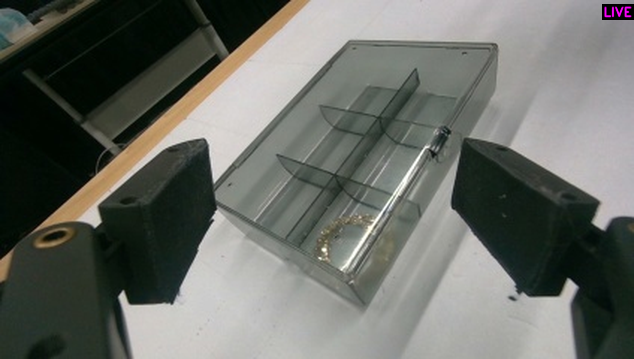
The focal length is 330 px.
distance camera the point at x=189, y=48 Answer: About 162.8 centimetres
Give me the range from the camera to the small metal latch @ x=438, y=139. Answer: About 17.7 centimetres
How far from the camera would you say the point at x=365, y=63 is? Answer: About 28.9 centimetres
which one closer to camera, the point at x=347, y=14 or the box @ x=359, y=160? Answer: The box @ x=359, y=160
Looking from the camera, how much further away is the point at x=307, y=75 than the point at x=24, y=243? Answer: About 30.5 centimetres
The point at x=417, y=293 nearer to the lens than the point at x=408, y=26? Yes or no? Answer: Yes
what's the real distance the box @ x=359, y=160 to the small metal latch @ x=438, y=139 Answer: About 7.2 centimetres
